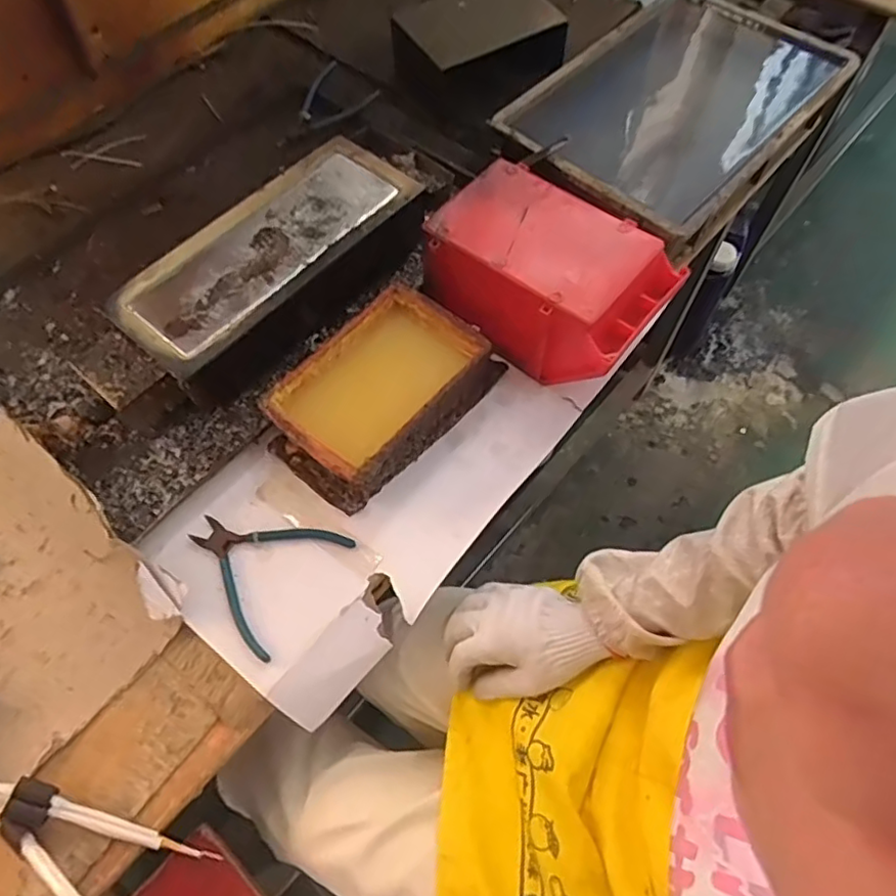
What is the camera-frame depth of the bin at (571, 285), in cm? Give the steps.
Opposite edges: (452, 197), (630, 345)
Actual size across the view ≈ 24.2 cm
Apparent size = √((630 - 452)² + (345 - 197)²) = 231 px
Focal length ≈ 630 px
Depth = focal length × actual size / apparent size = 630 × 24.2 / 231 = 66.0 cm
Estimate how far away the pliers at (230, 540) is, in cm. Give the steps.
Opposite edges: (350, 537), (258, 659)
Actual size across the view ≈ 14.3 cm
Apparent size = √((350 - 258)² + (659 - 537)²) = 153 px
Depth = focal length × actual size / apparent size = 630 × 14.3 / 153 = 58.9 cm
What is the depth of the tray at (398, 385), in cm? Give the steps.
Opposite edges: (293, 472), (461, 320)
Actual size across the view ≈ 22.7 cm
Apparent size = √((461 - 293)² + (472 - 320)²) = 227 px
Depth = focal length × actual size / apparent size = 630 × 22.7 / 227 = 63.0 cm
